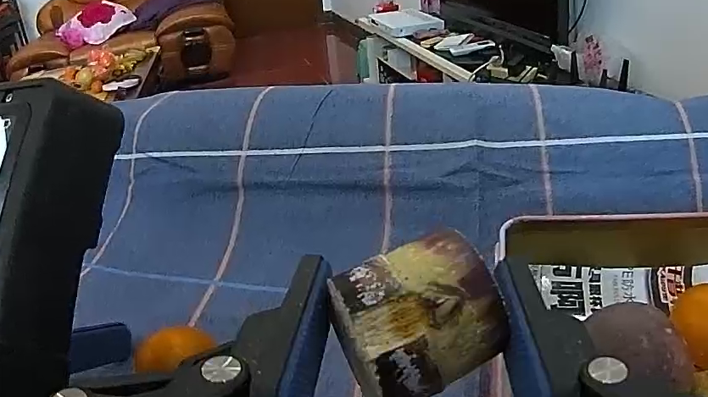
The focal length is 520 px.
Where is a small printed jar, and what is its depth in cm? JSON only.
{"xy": [416, 332], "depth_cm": 9.3}
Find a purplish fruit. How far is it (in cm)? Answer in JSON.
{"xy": [637, 344], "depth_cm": 15.1}
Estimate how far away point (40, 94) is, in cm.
9.6
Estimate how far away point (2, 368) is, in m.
0.071
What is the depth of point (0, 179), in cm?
8.6
